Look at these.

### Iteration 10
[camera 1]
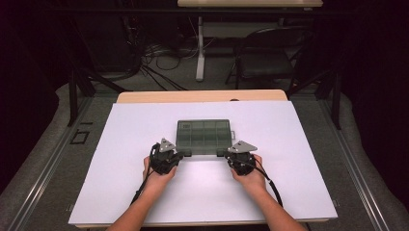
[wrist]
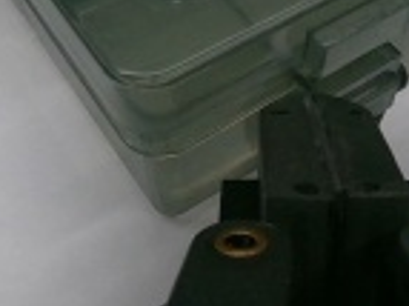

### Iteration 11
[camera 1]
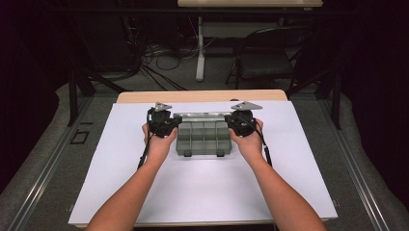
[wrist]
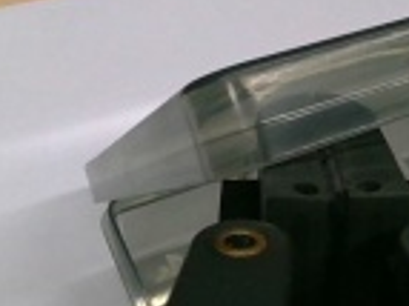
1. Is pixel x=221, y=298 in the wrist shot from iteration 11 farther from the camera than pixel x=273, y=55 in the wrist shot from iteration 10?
no
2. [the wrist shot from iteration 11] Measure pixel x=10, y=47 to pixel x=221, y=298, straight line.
~246mm
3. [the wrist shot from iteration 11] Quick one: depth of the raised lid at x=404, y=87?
~86mm
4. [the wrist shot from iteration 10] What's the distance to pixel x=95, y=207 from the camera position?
~136mm
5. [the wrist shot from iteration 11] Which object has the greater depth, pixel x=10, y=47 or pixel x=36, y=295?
pixel x=10, y=47
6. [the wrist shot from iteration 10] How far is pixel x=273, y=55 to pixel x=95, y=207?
~56mm
